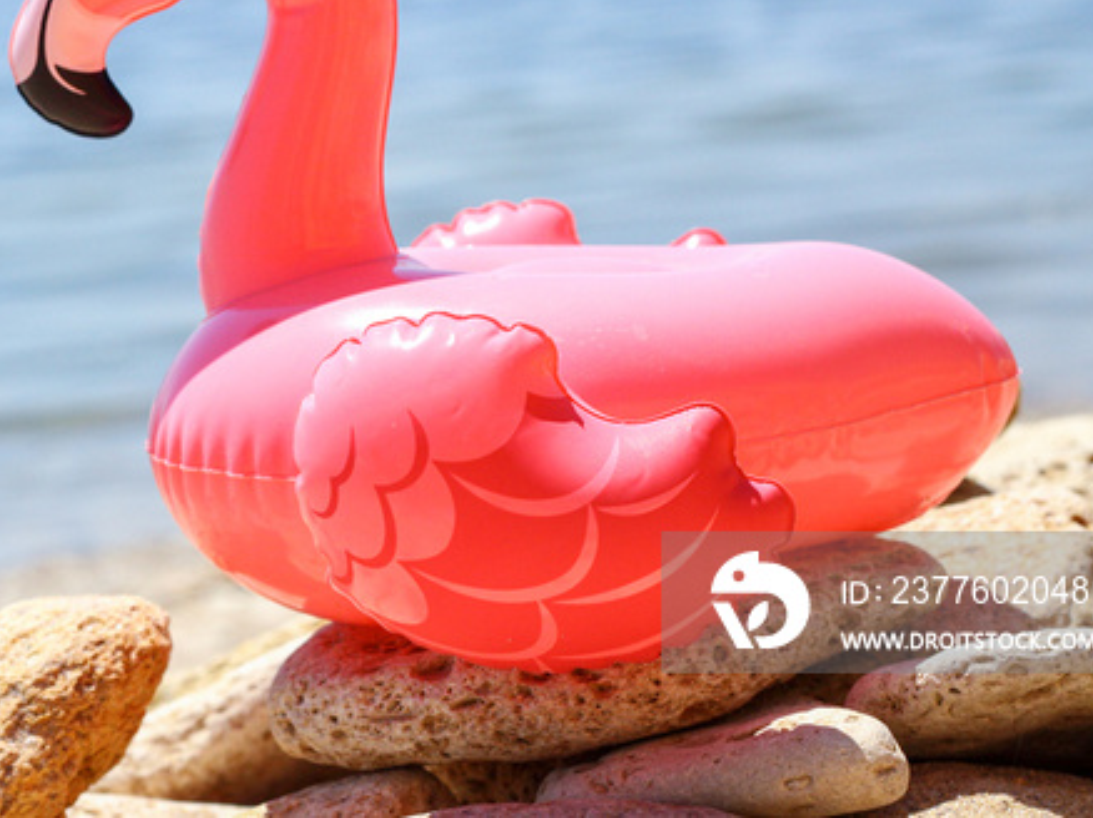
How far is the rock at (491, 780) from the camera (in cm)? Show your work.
Edges: (425, 769), (555, 768)
Real span ≈ 16.8 cm
Span in the image = √((555 - 425)² + (769 - 768)²) = 130 px
Focal length ≈ 1980 px
Distance = focal length × real span / span in the image = 1980 × 16.8 / 130 = 255.9 cm
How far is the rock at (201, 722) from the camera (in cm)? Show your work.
Edges: (93, 788), (306, 636)
Real span ≈ 39.3 cm
Span in the image = √((306 - 93)² + (788 - 636)²) = 262 px
Distance = focal length × real span / span in the image = 1980 × 39.3 / 262 = 297.0 cm
